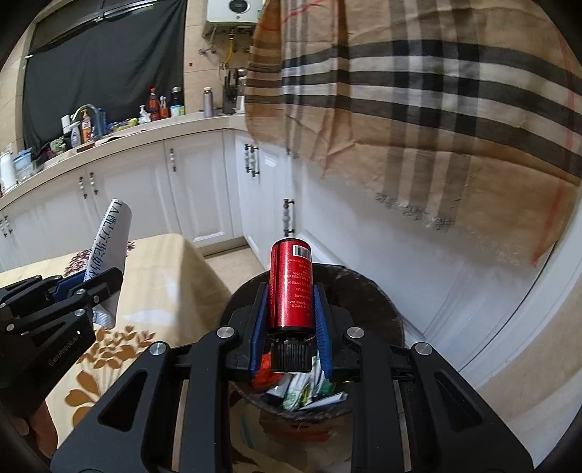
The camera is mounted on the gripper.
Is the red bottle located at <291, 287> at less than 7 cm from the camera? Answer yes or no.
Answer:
no
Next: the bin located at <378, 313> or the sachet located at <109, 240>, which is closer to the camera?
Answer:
sachet
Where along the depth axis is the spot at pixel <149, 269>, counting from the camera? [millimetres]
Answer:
276
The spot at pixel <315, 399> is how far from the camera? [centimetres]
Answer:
28.6
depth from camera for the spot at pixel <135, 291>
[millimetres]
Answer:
238
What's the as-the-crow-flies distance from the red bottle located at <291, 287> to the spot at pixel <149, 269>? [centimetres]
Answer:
26.9
